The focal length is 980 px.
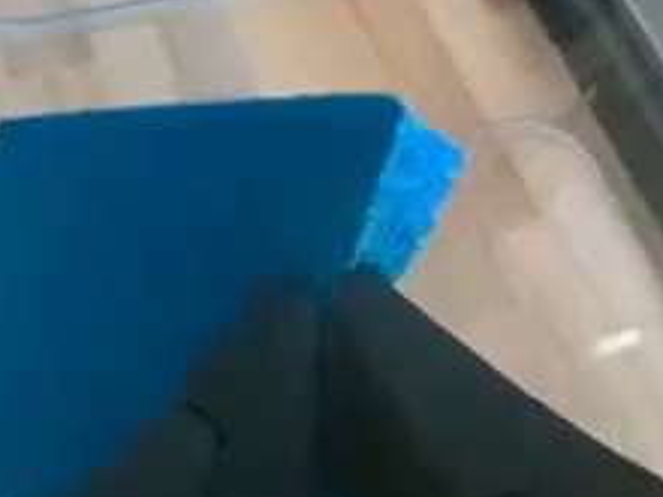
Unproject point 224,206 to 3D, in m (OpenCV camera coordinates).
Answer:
(-0.013, -0.005, 0.120)

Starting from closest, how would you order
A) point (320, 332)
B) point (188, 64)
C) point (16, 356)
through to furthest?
point (320, 332) < point (16, 356) < point (188, 64)

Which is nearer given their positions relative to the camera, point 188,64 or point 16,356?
point 16,356

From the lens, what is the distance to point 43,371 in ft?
0.42

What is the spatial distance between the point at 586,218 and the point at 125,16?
0.16 metres

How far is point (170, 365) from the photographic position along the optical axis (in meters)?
0.12

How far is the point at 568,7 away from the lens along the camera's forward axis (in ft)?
1.11

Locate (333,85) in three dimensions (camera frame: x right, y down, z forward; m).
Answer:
(0.000, -0.052, 0.311)

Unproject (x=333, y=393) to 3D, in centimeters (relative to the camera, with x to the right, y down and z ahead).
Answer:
(0.0, 1.3, 9.4)

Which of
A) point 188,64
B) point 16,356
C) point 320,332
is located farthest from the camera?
point 188,64

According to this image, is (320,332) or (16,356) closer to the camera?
(320,332)

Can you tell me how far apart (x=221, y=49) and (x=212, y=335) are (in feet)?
0.67

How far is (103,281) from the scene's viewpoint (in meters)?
0.12

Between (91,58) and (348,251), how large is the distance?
0.672 feet

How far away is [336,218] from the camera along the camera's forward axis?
11.3 cm

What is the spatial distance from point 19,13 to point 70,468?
207mm

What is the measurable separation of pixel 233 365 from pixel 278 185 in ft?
0.13

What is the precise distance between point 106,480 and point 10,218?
0.08 metres

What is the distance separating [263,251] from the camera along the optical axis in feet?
0.38

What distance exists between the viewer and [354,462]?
9.0 centimetres

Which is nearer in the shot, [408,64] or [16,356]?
[16,356]

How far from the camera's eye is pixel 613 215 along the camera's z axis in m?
0.32

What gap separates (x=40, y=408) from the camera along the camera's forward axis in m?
0.13
